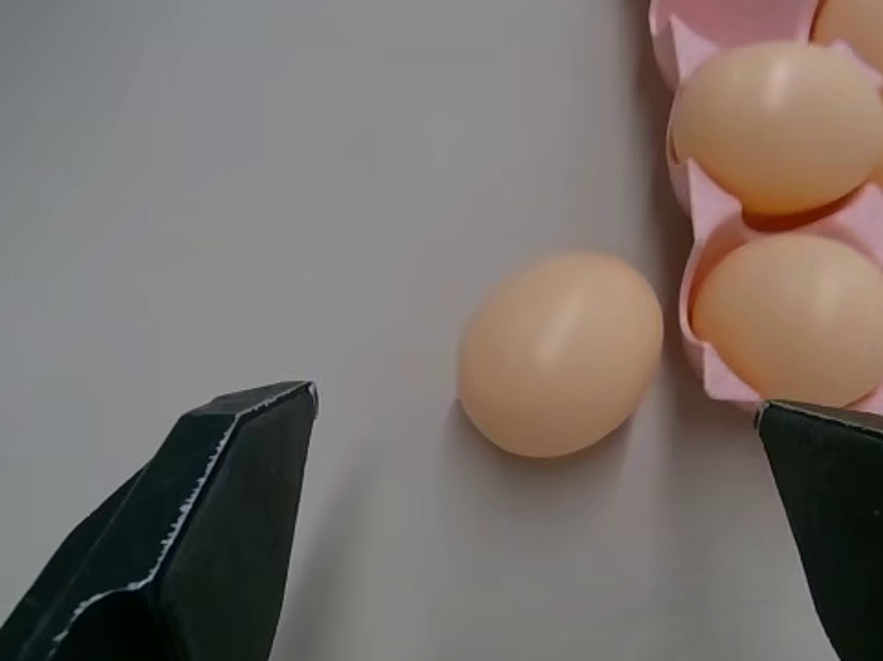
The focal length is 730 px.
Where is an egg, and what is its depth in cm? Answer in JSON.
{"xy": [563, 343], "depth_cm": 13.7}
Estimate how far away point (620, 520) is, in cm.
15.3
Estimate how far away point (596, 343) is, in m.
0.138
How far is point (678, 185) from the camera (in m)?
0.179
